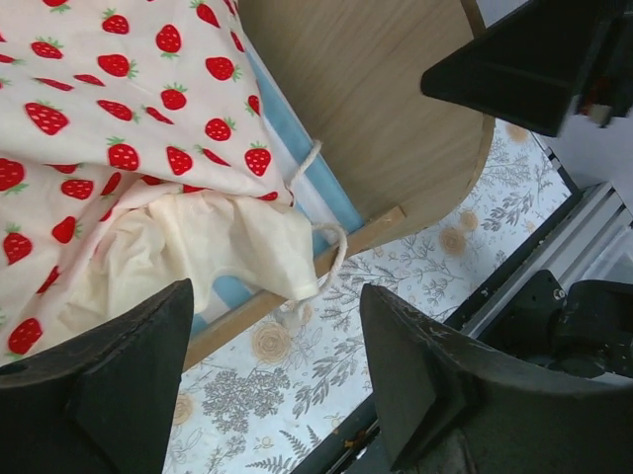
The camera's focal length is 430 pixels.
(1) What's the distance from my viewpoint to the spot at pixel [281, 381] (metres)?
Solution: Depth: 0.411 metres.
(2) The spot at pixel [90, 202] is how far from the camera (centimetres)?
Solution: Its depth is about 21.2 centimetres.
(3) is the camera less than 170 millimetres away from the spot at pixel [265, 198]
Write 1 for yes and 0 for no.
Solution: 0
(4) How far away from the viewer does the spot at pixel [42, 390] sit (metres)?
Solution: The camera is 0.055 metres from the spot at pixel [42, 390].
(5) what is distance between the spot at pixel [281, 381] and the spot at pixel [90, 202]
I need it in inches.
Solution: About 10.5 inches.
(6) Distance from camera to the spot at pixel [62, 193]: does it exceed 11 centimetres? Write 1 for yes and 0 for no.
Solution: 1
